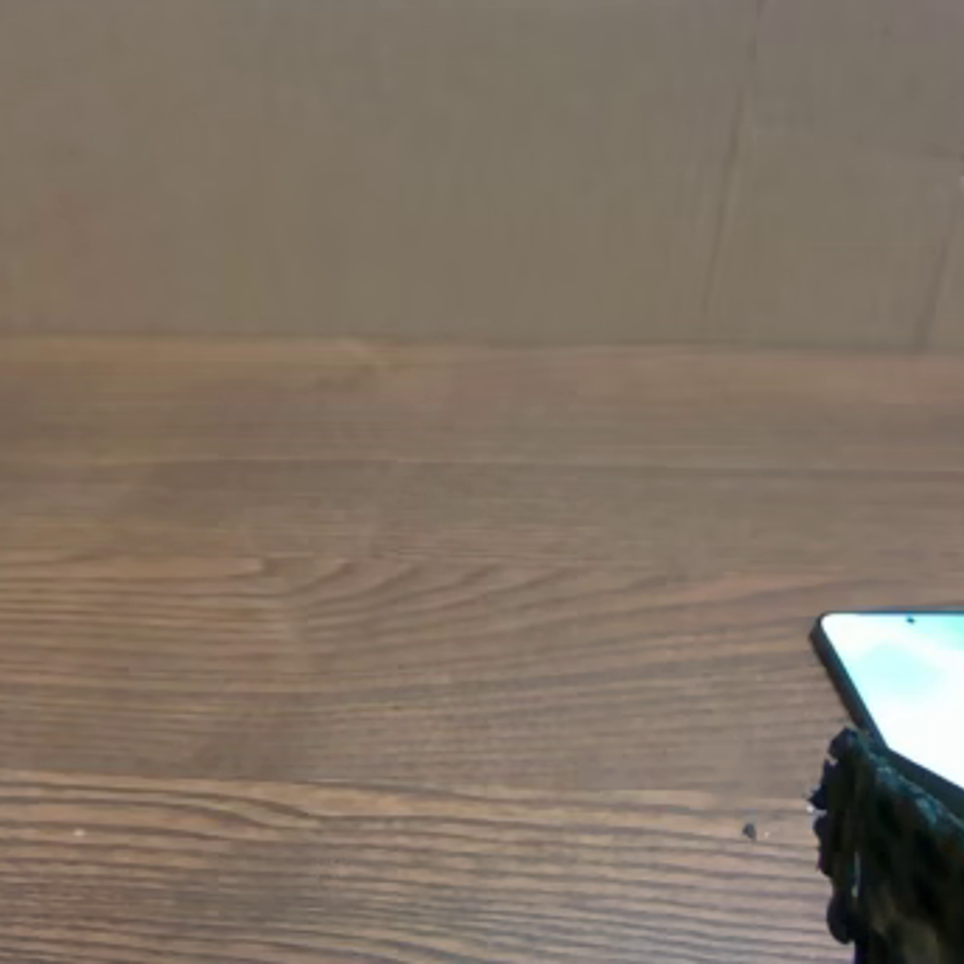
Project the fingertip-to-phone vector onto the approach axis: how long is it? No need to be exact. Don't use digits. Seven inches
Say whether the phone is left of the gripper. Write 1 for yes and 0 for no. 0
